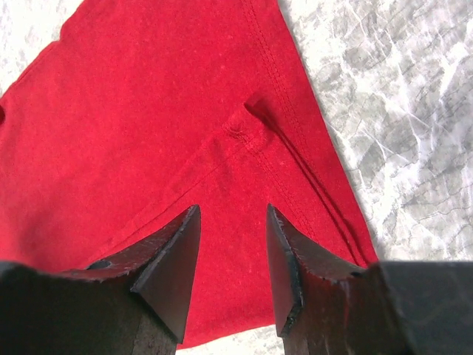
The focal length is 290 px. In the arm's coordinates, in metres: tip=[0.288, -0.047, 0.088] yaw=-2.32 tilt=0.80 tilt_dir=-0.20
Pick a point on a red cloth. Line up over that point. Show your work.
Red cloth: pixel (135, 122)
Spot straight below the gripper: (284, 181)
Gap right in the picture ≈ -0.147 m
Gap up in the picture ≈ 0.039 m
Picture right, in the arm's axes = (cos(yaw), sin(yaw)) = (cos(-2.32), sin(-2.32)) = (-0.681, -0.732)
Picture up, in the arm's axes = (-sin(yaw), cos(yaw)) = (0.732, -0.681)
Move = gap right · picture right + gap up · picture up = -0.147 · (-0.681, -0.732) + 0.039 · (0.732, -0.681) = (0.129, 0.081) m
Target = tip + move = (0.288, -0.047) + (0.129, 0.081) = (0.417, 0.034) m
Distance to move = √(0.129² + 0.081²) = 0.152 m
Lined up already (within 0.02 m)? 0.152 ≥ 0.02, so no
